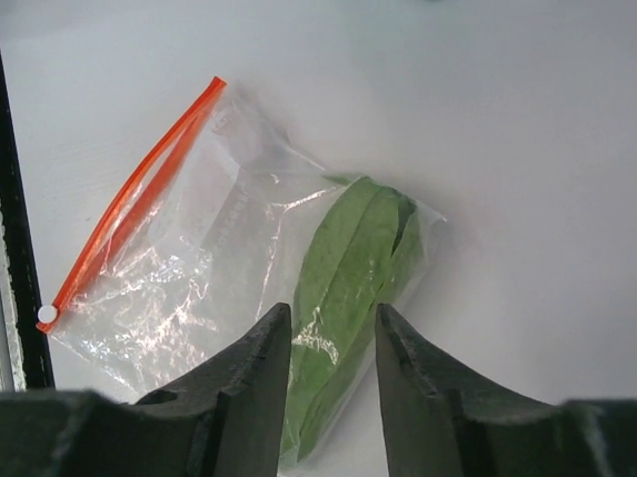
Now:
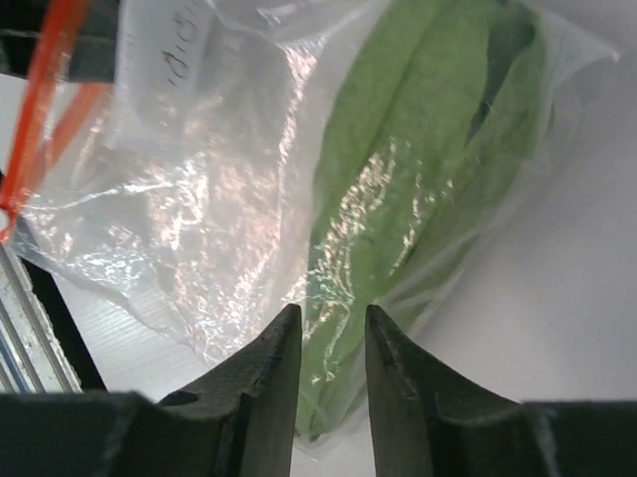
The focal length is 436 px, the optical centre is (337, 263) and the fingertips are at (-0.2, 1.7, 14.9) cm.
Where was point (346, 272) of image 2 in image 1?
[327, 324]
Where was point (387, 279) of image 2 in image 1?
[352, 328]
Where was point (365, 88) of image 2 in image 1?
[336, 226]
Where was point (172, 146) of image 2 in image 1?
[195, 252]
